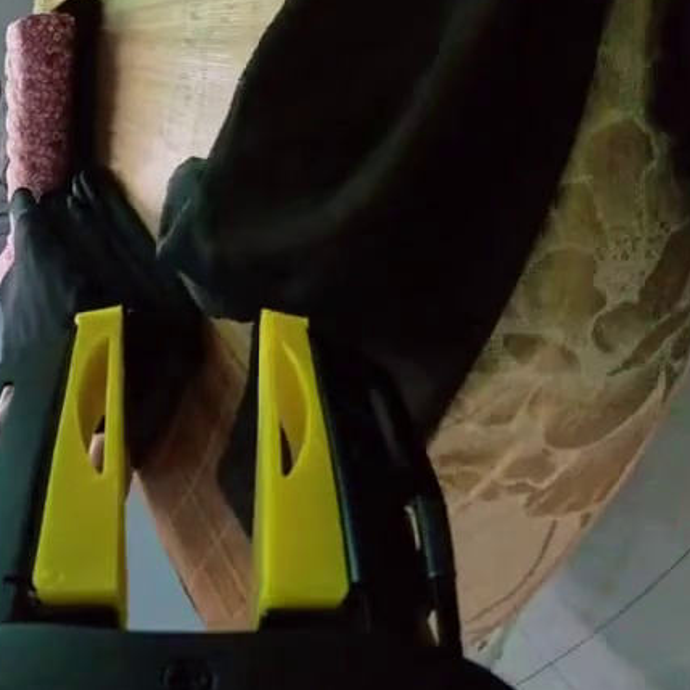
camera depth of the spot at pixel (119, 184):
563 mm
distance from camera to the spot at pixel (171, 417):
467 mm
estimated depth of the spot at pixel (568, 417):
240 mm
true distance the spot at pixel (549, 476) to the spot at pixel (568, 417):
43 mm
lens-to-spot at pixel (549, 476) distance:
261 mm
